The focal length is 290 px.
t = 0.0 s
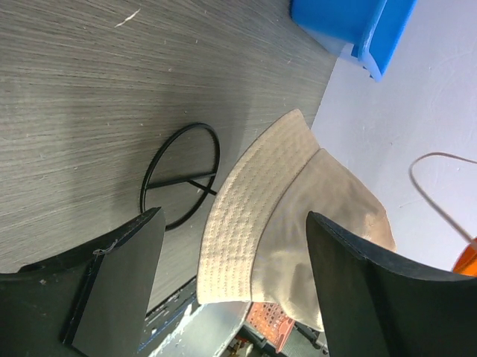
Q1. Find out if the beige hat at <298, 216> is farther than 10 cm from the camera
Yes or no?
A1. Yes.

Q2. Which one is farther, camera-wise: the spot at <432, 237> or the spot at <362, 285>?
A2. The spot at <432, 237>.

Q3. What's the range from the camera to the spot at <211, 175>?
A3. ~41.4 cm.

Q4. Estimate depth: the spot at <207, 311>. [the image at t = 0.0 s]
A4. ~68.0 cm.

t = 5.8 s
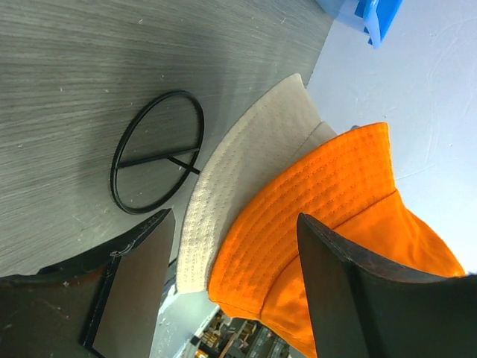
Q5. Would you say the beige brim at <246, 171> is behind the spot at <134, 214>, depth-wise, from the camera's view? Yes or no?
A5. No.

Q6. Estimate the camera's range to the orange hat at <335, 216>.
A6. ~20.5 cm.

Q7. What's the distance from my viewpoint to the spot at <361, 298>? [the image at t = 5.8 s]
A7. ~7.0 cm.

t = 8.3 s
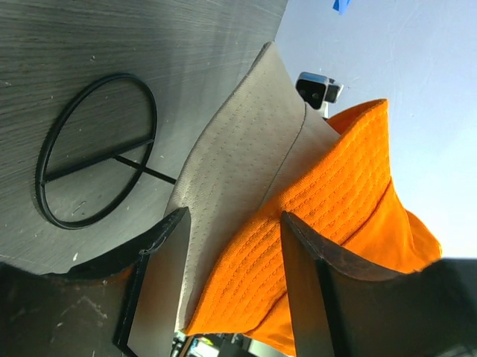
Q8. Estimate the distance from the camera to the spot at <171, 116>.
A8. ~34.9 cm.

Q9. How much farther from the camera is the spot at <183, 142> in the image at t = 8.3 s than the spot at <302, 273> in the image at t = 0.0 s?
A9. 17.0 cm.

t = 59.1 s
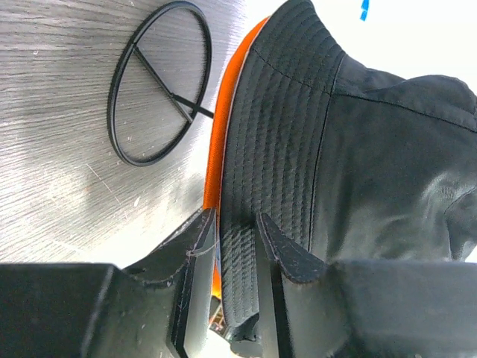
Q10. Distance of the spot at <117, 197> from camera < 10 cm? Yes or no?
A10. No.

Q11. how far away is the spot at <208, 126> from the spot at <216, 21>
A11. ~13.8 cm.

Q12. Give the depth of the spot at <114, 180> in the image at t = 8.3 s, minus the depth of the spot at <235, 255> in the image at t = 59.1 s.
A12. 13.2 cm.

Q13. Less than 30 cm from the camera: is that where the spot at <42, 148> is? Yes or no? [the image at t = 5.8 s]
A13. Yes.

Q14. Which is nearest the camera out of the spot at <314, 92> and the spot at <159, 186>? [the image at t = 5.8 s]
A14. The spot at <159, 186>.

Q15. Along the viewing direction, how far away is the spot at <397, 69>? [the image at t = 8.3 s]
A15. ~68.4 cm.

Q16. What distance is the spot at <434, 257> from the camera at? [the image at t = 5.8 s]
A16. ~21.8 cm.

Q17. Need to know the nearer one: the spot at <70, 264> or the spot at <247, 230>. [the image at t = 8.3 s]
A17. The spot at <247, 230>.

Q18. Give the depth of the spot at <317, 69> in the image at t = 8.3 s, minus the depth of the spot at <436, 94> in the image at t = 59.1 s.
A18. 56.1 cm.

